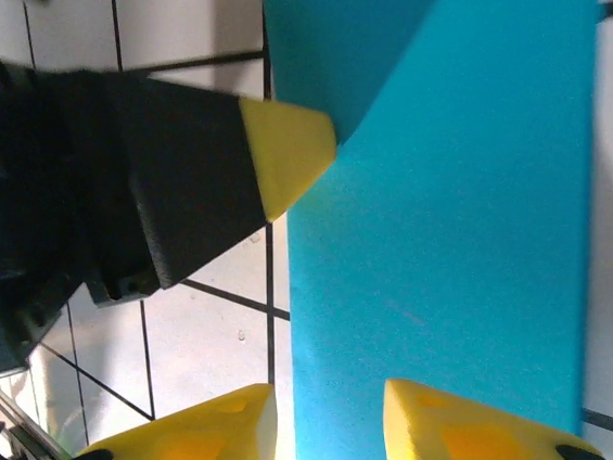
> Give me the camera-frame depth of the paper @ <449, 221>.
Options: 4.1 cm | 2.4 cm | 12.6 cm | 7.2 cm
12.6 cm
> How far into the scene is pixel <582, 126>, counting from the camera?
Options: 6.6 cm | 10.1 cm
10.1 cm
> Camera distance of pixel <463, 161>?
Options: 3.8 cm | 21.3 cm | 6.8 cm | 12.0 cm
12.0 cm
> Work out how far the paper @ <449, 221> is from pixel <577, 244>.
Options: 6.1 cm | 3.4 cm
3.4 cm
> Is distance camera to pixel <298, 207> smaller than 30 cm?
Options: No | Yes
Yes
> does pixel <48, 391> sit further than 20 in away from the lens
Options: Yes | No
No
